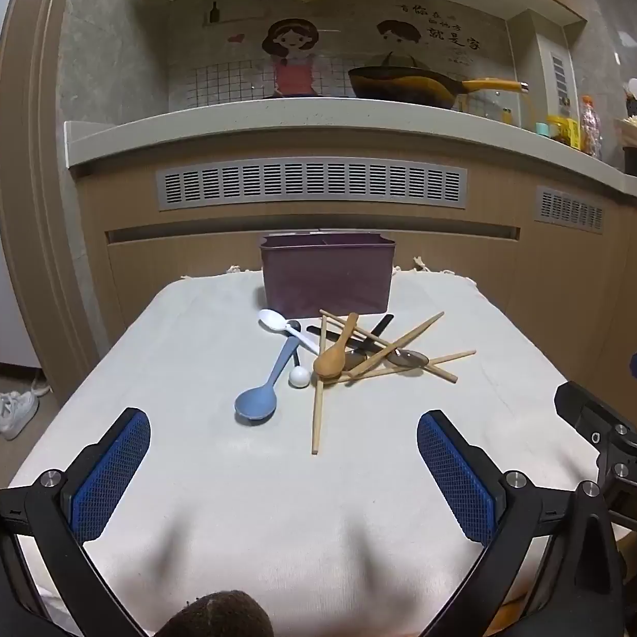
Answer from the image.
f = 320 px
**Question:** Which way does the white cloth at pixel (x=348, y=535) have to go in the picture to reach the grey vent grille at pixel (x=291, y=178)? Up or down?
A) up
B) down
**Answer:** A

**Question:** Which direction on screen, down or up, brings the purple divided utensil caddy at pixel (x=339, y=273) to the white cloth at pixel (x=348, y=535)?
A) up
B) down
**Answer:** B

**Question:** If the robot picked up the white cloth at pixel (x=348, y=535) and set it down at the wooden spoon at pixel (x=328, y=366), would the object move farther from the camera or closer to the camera?
A) farther
B) closer
**Answer:** A

**Question:** Considering only the vertical axis of the image, is the white cloth at pixel (x=348, y=535) down or up from the wooden spoon at pixel (x=328, y=366)?
A) down
B) up
**Answer:** A

**Question:** If a person carried the wooden spoon at pixel (x=328, y=366) to the grey vent grille at pixel (x=291, y=178), would they be moving it farther from the camera or closer to the camera?
A) farther
B) closer
**Answer:** A

**Question:** If the purple divided utensil caddy at pixel (x=339, y=273) were pushed to the white cloth at pixel (x=348, y=535), would it move closer to the viewer or farther from the viewer?
A) farther
B) closer
**Answer:** B

